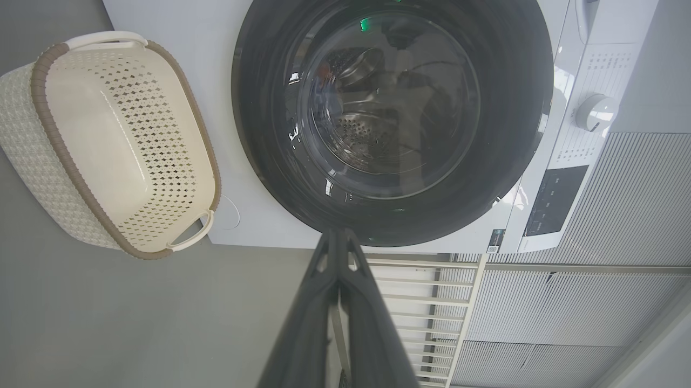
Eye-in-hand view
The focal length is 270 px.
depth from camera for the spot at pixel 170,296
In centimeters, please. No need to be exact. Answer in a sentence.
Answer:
The spot at pixel 170,296 lies at roughly 54 cm from the camera.
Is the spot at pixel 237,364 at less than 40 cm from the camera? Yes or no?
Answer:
no
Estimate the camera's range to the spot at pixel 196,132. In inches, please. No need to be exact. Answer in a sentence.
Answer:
Relative to the camera, the spot at pixel 196,132 sits at a depth of 18 in.
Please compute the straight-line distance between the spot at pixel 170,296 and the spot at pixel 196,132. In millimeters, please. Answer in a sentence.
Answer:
Measured in 3D, the distance from the spot at pixel 170,296 to the spot at pixel 196,132 is 345 mm.
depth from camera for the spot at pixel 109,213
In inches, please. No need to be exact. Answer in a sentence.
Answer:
The z-distance from the camera to the spot at pixel 109,213 is 16 in.
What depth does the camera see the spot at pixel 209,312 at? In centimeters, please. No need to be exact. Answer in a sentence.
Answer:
The spot at pixel 209,312 lies at roughly 66 cm from the camera.
